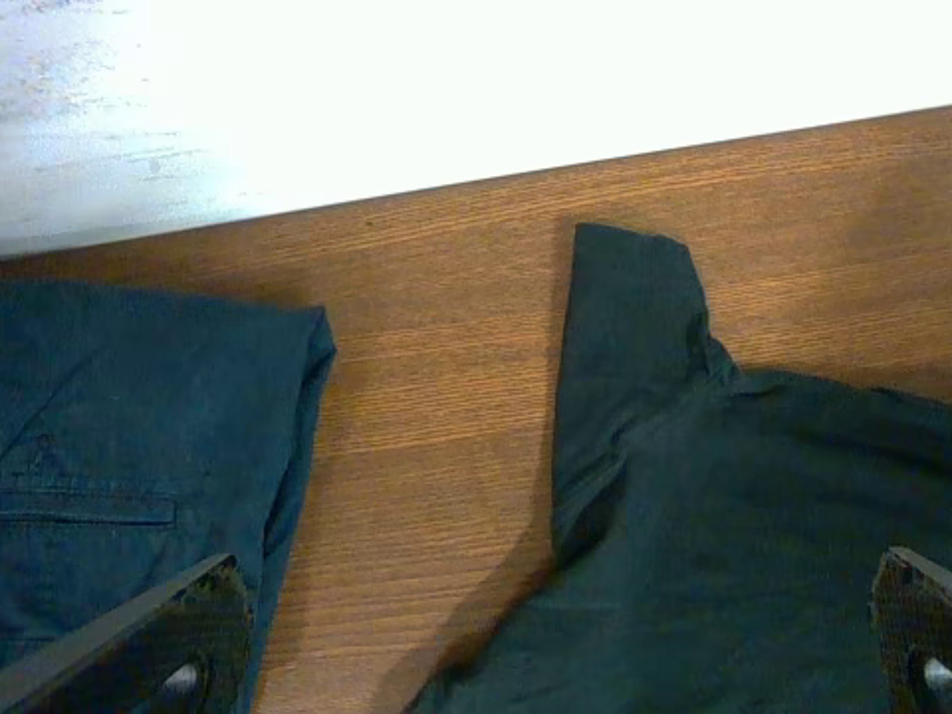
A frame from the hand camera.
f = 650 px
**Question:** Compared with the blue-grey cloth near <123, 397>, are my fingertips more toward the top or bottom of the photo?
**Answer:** The fingertips are nearer the bottom of the photo than the blue-grey cloth near <123, 397>.

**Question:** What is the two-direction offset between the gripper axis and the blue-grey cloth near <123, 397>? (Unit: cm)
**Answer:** In the gripper's frame, pointing the fingers straight at the blue-grey cloth near <123, 397> calls for a shift of 21.8 centimetres to the left and 8.4 centimetres down.

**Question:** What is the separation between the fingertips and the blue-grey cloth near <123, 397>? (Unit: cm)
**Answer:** The blue-grey cloth near <123, 397> sits 31.0 centimetres from the gripper's fingertips.

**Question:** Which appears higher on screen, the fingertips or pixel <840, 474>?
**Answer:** Pixel <840, 474> is higher in the image.

